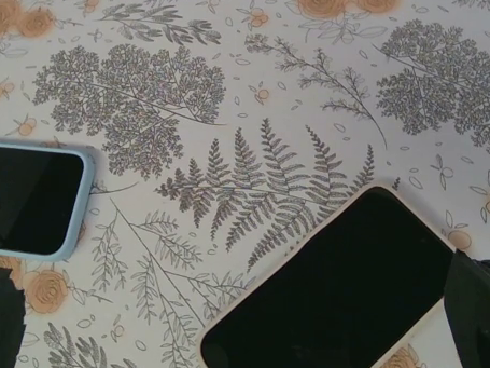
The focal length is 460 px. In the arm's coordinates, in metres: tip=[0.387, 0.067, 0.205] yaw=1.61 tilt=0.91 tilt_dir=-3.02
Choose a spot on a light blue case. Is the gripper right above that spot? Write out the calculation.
Light blue case: at (68, 246)
Going straight down, the gripper lands at: (281, 333)
Error right in the picture ≈ -0.135 m
Error up in the picture ≈ 0.050 m
Picture right, in the arm's axes = (cos(yaw), sin(yaw)) = (cos(1.61), sin(1.61)) = (-0.039, 0.999)
Picture up, in the arm's axes = (-sin(yaw), cos(yaw)) = (-0.999, -0.039)
Move = error right × picture right + error up × picture up = -0.135 × (-0.039, 0.999) + 0.050 × (-0.999, -0.039) = (-0.045, -0.137) m
New position = tip + move = (0.387, 0.067) + (-0.045, -0.137) = (0.342, -0.070) m
Distance to move = √((-0.045)² + (-0.137)²) = 0.144 m
Lined up (within 0.02 m)? 0.144 ≥ 0.02, so no
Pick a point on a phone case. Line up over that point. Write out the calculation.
Phone case: at (375, 185)
Going straight down, the gripper lands at: (281, 333)
Error right in the picture ≈ 0.061 m
Error up in the picture ≈ 0.086 m
Picture right, in the arm's axes = (cos(yaw), sin(yaw)) = (cos(1.61), sin(1.61)) = (-0.039, 0.999)
Picture up, in the arm's axes = (-sin(yaw), cos(yaw)) = (-0.999, -0.039)
Move = error right × picture right + error up × picture up = 0.061 × (-0.039, 0.999) + 0.086 × (-0.999, -0.039) = (-0.088, 0.058) m
New position = tip + move = (0.387, 0.067) + (-0.088, 0.058) = (0.299, 0.125) m
Distance to move = √((-0.088)² + 0.058²) = 0.105 m
Lined up to begin with (within 0.02 m)? 0.105 ≥ 0.02, so no
